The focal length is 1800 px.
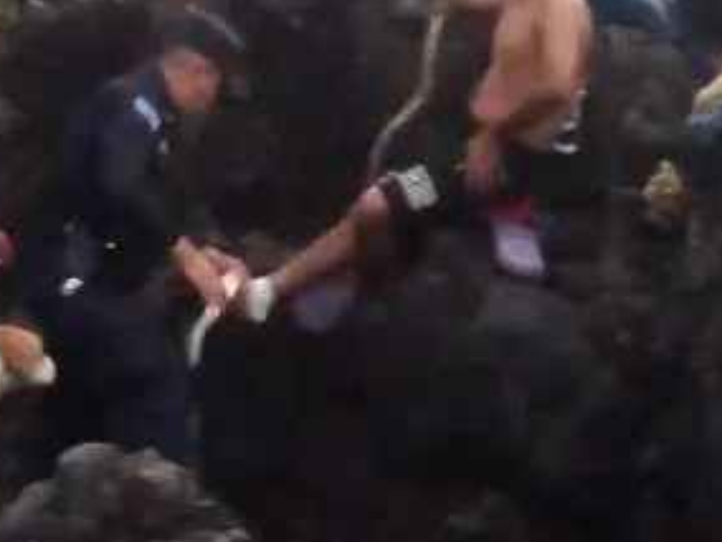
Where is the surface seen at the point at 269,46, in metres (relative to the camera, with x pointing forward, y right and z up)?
(8.26, -0.42, 1.03)

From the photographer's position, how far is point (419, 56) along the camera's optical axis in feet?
26.4

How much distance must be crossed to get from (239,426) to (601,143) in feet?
5.67

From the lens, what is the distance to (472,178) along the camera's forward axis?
5951mm

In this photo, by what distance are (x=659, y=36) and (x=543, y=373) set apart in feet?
7.10

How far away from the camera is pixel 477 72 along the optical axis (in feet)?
20.7

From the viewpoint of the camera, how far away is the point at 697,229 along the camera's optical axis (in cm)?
600

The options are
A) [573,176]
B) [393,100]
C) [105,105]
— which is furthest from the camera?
[393,100]

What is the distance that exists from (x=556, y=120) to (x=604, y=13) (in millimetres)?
1949

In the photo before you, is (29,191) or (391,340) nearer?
(391,340)

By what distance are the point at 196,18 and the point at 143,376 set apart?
3.77 ft

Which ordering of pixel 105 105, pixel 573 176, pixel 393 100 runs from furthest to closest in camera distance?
pixel 393 100, pixel 573 176, pixel 105 105

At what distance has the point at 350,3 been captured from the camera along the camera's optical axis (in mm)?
8141

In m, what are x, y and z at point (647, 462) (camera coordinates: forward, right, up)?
(5.65, 0.90, -0.60)

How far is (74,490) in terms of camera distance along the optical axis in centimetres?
447

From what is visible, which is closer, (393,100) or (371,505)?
(371,505)

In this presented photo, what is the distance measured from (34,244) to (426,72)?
146cm

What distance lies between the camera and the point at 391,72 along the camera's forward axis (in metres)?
8.04

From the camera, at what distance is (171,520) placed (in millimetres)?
4413

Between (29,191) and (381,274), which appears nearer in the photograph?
(381,274)

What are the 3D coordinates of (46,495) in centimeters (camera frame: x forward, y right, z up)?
(456, -79, -56)

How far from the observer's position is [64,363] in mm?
5835

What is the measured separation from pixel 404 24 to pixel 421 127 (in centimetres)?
182
